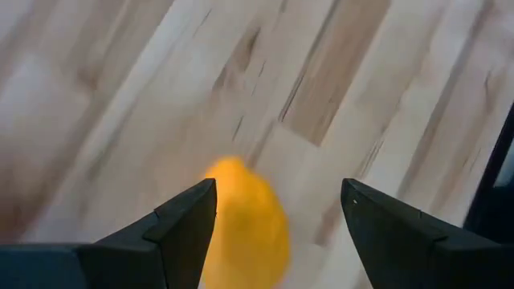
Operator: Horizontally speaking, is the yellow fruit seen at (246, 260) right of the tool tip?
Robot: No.
